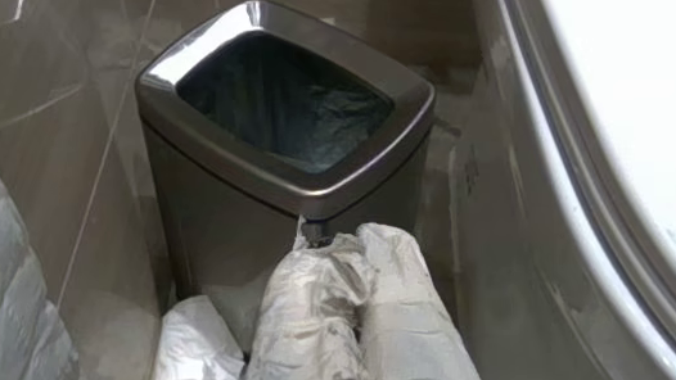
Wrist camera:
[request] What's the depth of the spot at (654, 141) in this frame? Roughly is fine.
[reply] Roughly 450 mm
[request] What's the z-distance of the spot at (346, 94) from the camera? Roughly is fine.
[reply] Roughly 756 mm
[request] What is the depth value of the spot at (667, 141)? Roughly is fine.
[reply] Roughly 450 mm
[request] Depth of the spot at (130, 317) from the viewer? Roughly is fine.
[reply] Roughly 760 mm
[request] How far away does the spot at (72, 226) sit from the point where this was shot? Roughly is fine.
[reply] Roughly 601 mm
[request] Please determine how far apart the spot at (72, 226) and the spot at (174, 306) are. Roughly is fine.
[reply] Roughly 279 mm
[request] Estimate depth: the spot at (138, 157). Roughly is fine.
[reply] Roughly 779 mm
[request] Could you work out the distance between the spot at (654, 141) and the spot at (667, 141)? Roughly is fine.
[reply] Roughly 6 mm
